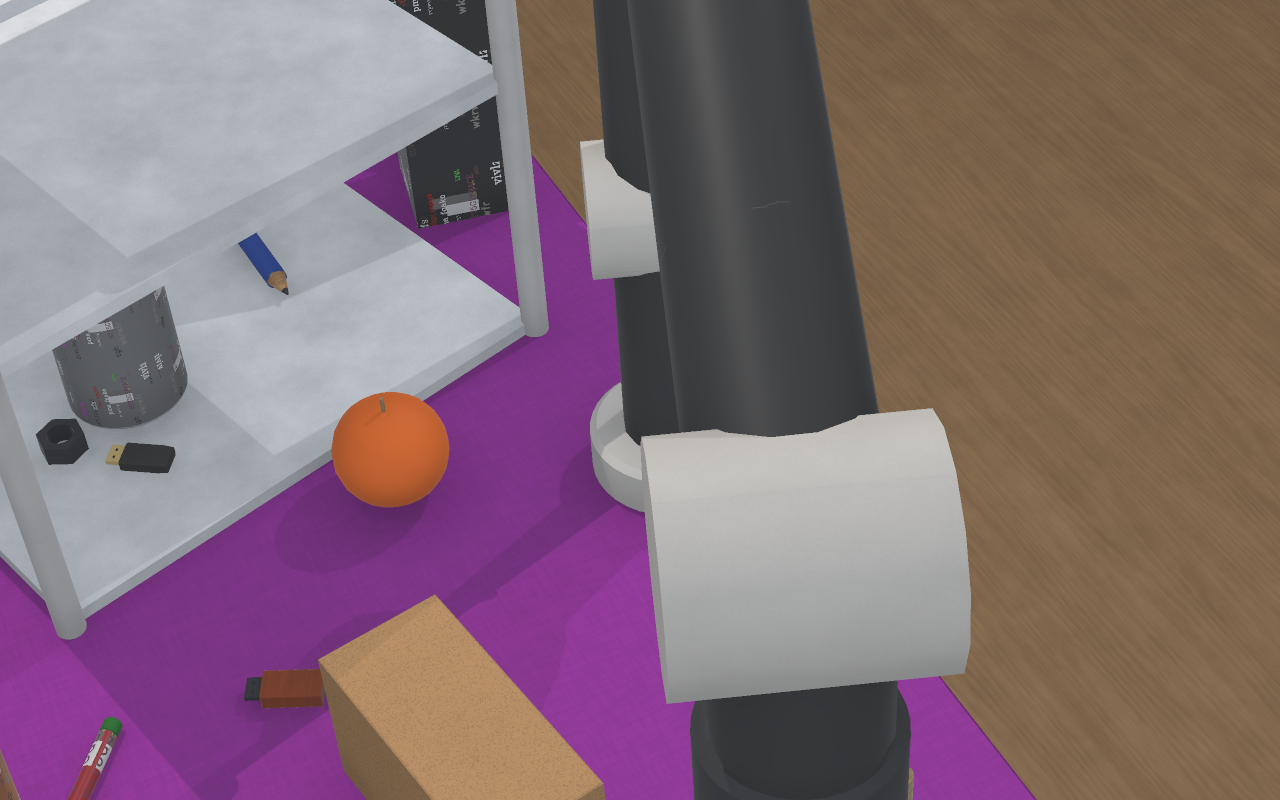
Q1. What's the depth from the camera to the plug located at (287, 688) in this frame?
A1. 3.9ft

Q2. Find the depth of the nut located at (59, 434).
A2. 4.4ft

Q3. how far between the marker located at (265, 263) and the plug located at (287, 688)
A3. 1.1ft

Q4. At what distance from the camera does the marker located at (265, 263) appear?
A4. 4.7ft

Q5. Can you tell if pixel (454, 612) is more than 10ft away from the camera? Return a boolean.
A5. False

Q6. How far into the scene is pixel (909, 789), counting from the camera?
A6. 2.3ft

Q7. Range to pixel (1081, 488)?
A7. 7.9ft

